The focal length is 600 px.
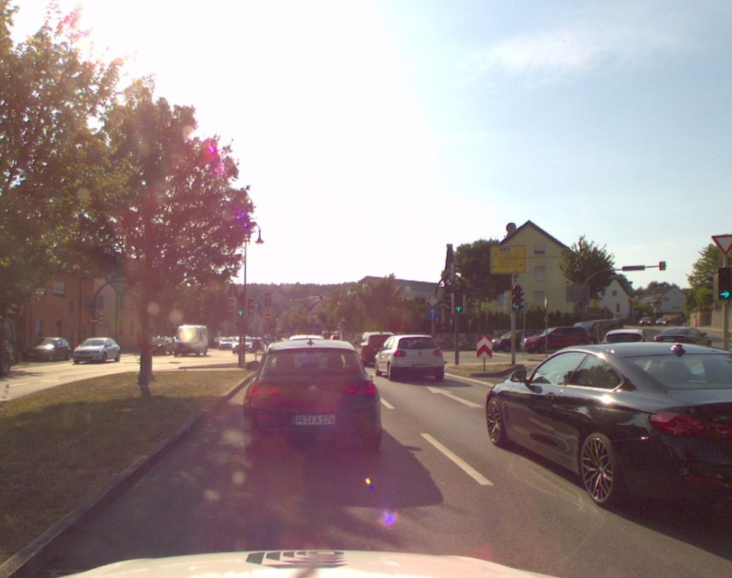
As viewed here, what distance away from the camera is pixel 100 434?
25.4ft

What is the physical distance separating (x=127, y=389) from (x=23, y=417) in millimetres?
5186

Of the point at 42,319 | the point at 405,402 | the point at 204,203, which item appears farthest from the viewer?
the point at 42,319

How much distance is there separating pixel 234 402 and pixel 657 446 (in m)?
9.91

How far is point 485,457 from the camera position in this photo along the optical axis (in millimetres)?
7302

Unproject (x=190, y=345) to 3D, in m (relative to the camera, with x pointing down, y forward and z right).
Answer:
(4.32, 44.82, -13.97)

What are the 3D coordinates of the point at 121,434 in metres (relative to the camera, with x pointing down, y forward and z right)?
(1.96, 7.69, -3.39)

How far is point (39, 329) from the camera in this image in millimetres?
41889

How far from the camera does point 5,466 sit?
18.4ft

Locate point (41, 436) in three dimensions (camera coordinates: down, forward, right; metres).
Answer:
(2.00, 7.60, -4.50)

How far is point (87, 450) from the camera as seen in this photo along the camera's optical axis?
660 cm

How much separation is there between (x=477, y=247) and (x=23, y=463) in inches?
2014

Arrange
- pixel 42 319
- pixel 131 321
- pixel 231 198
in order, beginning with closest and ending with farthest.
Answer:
pixel 231 198, pixel 42 319, pixel 131 321

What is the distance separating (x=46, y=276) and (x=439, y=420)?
1141 inches

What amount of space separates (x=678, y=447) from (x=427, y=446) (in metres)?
3.80

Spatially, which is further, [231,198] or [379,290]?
[379,290]

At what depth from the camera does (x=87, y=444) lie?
6996 millimetres

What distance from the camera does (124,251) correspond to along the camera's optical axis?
1560 centimetres

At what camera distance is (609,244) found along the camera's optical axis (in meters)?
58.5

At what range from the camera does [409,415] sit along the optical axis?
432 inches

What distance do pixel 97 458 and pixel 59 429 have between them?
2551 mm

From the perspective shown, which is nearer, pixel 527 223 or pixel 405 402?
pixel 405 402

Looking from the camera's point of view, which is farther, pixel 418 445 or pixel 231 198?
pixel 231 198
